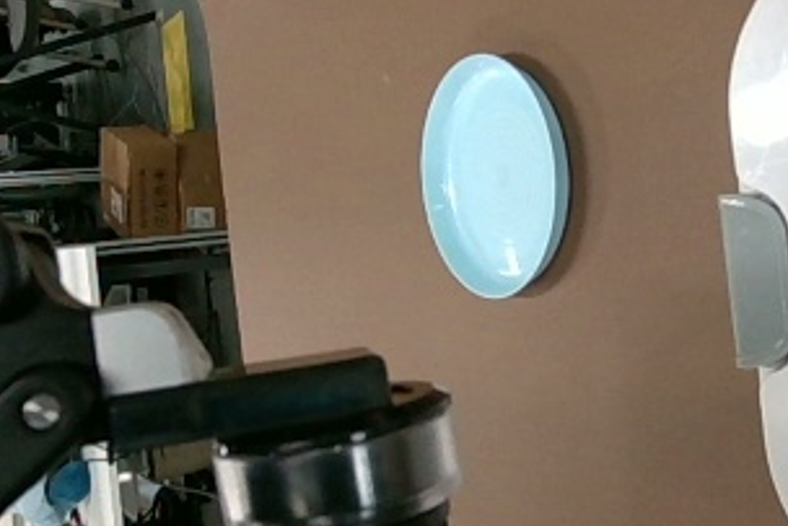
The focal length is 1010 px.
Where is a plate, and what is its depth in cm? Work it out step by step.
Location: (493, 143)
Opposite edges: (495, 58), (495, 299)
Size in pixels = 299 - 58 = 241 px
Physical size ≈ 18.5 cm
Distance from the camera = focal length * physical size / size in pixels = 1010 * 18.5 / 241 = 77.5 cm
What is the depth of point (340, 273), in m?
1.053
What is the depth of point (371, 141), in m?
0.962
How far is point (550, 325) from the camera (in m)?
0.745
